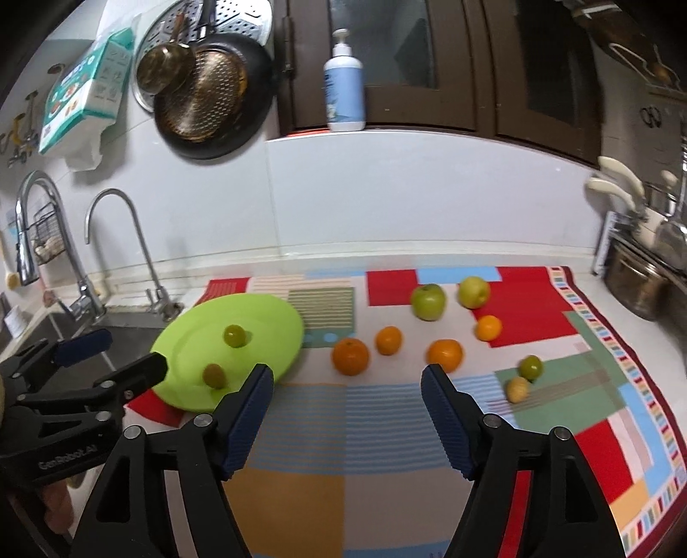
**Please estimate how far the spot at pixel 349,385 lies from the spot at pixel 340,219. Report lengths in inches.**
10.7 inches.

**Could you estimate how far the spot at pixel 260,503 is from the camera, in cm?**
15.8 centimetres.

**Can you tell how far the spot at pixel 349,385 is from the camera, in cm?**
26.8 centimetres.

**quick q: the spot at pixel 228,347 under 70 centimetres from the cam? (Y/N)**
Y.

